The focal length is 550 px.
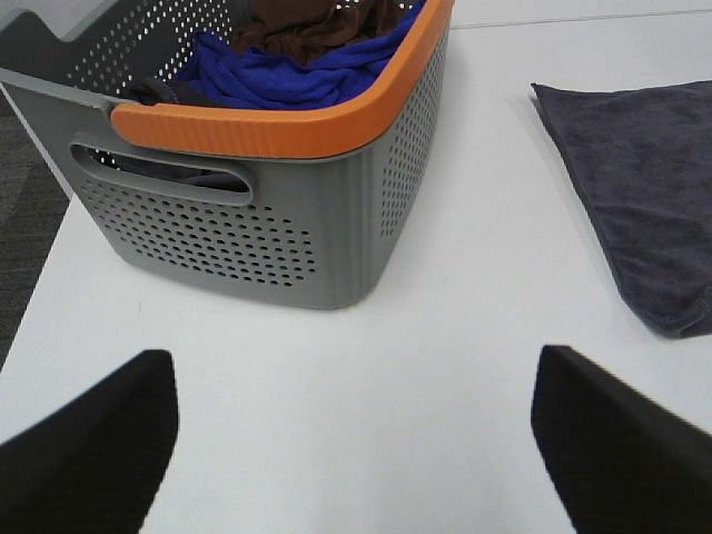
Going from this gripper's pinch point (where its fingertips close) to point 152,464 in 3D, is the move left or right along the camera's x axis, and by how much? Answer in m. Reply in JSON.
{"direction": "left", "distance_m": 0.039}

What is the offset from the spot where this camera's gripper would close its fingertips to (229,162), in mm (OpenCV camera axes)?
(-67, -75, 176)

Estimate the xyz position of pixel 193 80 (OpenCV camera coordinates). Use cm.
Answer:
(-15.5, -15.7, 53.3)

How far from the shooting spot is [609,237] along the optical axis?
0.456 meters

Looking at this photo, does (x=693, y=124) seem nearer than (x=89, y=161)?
No

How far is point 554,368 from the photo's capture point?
110 millimetres

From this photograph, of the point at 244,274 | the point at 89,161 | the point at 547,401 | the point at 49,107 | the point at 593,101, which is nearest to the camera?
the point at 547,401

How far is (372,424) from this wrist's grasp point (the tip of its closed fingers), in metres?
0.258

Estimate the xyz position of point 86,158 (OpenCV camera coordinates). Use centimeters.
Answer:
(-16.5, -5.2, 34.2)

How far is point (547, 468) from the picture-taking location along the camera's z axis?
0.115 metres

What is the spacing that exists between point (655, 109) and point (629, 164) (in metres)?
0.098

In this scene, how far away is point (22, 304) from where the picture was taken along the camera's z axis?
1.263 m

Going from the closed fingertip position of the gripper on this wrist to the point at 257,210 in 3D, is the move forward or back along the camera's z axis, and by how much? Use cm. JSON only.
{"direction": "forward", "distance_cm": 21.0}

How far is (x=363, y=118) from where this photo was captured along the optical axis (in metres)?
0.276

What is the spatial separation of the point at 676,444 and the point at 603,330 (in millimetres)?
349

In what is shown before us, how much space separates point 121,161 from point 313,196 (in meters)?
0.128

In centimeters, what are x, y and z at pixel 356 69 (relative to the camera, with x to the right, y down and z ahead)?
(0.3, -17.4, 55.2)

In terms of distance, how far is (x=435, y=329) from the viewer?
16.06 inches

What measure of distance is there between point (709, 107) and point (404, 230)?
1.164 ft

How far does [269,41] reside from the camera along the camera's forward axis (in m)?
0.581

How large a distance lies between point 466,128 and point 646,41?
0.272 metres

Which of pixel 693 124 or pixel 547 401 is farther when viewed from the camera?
pixel 693 124

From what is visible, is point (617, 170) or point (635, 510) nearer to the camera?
point (635, 510)

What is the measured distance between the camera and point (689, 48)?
63.7 cm

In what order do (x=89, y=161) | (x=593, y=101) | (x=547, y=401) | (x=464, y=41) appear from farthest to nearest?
(x=464, y=41), (x=593, y=101), (x=89, y=161), (x=547, y=401)

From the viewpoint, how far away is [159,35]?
0.499 meters

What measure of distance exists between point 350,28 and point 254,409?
15.78 inches
